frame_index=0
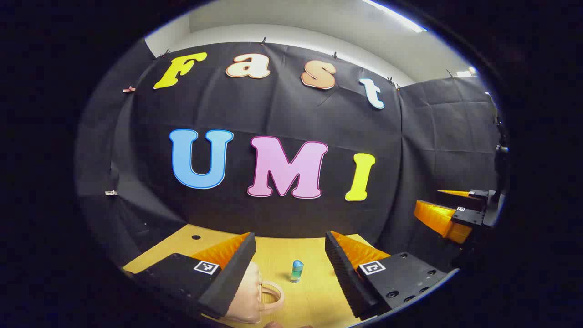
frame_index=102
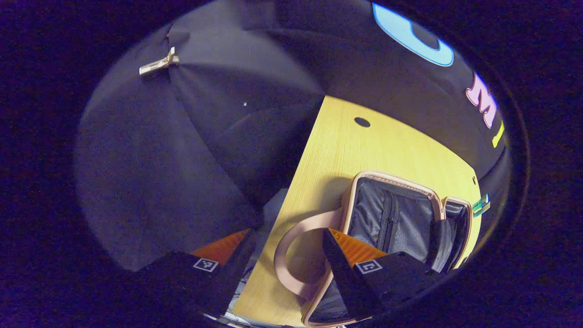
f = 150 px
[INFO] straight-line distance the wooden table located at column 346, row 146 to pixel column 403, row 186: 18.3 cm
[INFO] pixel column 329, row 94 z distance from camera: 49.2 cm
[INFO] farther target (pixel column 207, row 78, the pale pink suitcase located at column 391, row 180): pixel column 207, row 78
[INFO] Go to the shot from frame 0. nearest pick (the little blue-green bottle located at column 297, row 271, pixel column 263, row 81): the little blue-green bottle located at column 297, row 271
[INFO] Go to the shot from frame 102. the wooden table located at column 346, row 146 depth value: 33.8 cm
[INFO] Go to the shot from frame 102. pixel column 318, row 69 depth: 37.5 cm
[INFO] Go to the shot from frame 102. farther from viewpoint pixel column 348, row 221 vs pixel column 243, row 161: pixel column 243, row 161
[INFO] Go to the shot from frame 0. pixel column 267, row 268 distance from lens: 45.4 cm
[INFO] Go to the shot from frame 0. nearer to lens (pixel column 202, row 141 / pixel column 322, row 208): pixel column 202, row 141
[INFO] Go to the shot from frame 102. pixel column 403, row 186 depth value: 19.3 cm
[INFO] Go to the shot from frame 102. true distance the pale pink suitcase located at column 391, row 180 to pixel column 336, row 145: 17.4 cm
